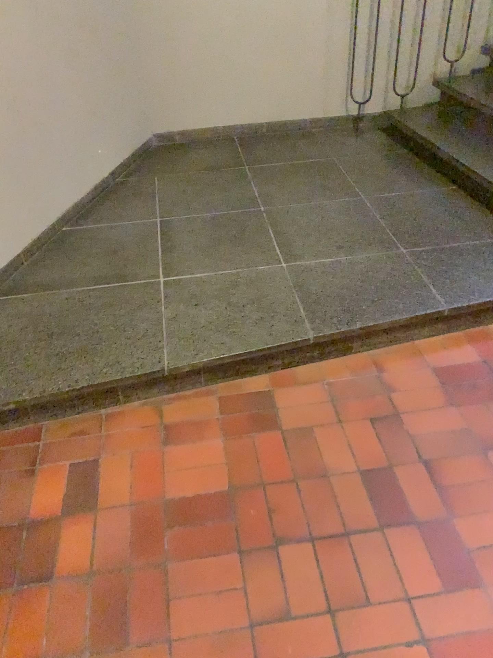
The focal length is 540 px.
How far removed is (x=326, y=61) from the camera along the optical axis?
359cm

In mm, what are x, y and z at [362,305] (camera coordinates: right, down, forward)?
(460, -63, 2148)

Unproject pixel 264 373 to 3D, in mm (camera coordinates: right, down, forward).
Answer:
(73, 193, 2078)

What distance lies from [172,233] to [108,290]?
0.53 m

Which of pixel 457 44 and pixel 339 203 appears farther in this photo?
pixel 457 44

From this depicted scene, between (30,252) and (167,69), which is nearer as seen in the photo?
(30,252)

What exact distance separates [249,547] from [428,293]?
1.25 metres

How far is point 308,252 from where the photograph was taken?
8.23 ft

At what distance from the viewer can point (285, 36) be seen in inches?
136

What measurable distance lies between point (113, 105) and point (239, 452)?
2237 millimetres

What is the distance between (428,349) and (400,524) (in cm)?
80

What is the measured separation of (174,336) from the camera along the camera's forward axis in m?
2.05

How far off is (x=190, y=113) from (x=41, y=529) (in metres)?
2.88

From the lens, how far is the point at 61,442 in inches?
73.5

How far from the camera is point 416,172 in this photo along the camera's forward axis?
320 cm

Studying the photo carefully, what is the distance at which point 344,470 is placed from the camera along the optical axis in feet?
5.66

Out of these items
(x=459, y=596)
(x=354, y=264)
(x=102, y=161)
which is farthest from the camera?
(x=102, y=161)

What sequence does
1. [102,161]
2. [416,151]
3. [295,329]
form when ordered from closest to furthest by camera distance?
[295,329], [102,161], [416,151]

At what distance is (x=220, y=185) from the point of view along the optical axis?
10.3 feet

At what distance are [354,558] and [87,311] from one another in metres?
1.37

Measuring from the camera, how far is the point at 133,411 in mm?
1968

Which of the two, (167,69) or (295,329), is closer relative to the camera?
(295,329)

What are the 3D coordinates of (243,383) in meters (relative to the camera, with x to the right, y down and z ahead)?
(-0.01, 0.23, 2.05)
